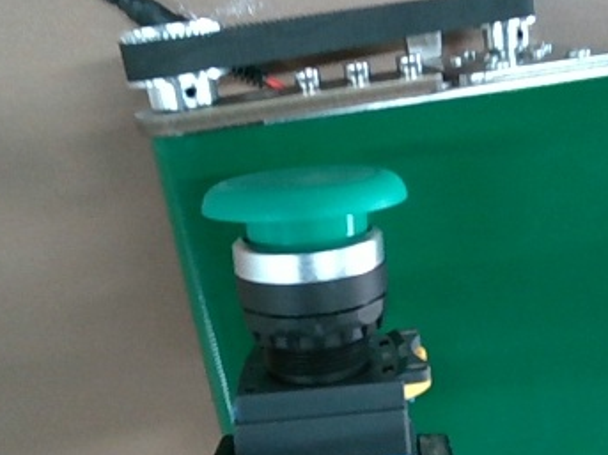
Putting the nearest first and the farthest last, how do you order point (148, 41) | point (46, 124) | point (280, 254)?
1. point (280, 254)
2. point (148, 41)
3. point (46, 124)

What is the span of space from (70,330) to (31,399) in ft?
0.110

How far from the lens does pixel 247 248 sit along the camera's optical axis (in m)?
0.128

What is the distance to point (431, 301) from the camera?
20.1cm

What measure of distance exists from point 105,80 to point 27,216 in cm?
5.7

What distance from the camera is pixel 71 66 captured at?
241 millimetres

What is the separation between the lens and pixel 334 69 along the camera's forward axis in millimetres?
197

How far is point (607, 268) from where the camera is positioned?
20.0cm

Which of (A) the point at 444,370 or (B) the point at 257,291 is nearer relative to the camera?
(B) the point at 257,291

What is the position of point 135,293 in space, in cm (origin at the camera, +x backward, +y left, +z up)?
(-26.8, 6.3, -2.5)

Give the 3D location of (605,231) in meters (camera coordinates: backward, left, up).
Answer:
(-0.196, -0.090, -0.001)

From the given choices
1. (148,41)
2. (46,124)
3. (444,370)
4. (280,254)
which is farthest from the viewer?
(46,124)

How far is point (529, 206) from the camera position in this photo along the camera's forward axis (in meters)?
0.193

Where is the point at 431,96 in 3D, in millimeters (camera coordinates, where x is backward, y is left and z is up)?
(-183, -35, 36)

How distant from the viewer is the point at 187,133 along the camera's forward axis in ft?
0.601

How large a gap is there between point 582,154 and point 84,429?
0.217m

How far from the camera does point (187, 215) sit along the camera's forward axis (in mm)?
191

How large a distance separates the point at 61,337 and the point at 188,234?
0.106 metres

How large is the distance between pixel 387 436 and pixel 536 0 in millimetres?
181

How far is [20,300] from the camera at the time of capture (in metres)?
0.266

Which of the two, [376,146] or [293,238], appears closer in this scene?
[293,238]

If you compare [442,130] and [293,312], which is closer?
[293,312]

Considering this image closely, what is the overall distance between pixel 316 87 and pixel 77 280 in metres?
0.130
